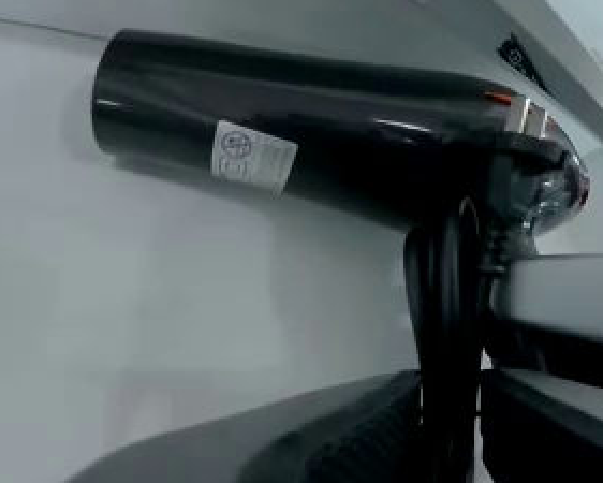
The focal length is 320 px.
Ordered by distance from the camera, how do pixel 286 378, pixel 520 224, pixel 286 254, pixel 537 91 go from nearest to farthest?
pixel 520 224 → pixel 286 378 → pixel 286 254 → pixel 537 91

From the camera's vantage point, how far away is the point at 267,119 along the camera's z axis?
0.396ft

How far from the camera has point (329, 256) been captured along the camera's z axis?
16.0 cm

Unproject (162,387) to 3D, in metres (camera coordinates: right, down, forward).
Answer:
(-0.050, 0.049, 0.115)

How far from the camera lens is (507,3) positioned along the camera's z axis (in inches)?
3.49

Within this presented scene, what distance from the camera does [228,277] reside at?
140mm

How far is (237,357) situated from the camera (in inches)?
5.08

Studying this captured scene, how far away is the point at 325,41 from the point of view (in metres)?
0.153

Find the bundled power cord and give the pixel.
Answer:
[447,293]

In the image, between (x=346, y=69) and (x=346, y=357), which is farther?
(x=346, y=357)

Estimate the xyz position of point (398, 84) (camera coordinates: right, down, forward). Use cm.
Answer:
(3.3, -6.0, 11.3)

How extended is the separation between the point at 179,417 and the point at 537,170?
0.155 metres

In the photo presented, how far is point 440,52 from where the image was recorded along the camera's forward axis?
15.6cm

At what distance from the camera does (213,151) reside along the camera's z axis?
13.3 centimetres

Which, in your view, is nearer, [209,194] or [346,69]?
[346,69]

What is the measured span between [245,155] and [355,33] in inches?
3.42

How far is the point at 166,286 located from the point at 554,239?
0.312 meters

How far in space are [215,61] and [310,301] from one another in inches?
3.98

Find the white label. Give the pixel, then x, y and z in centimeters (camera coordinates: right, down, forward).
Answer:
(252, 155), at (-2.0, -3.2, 12.9)
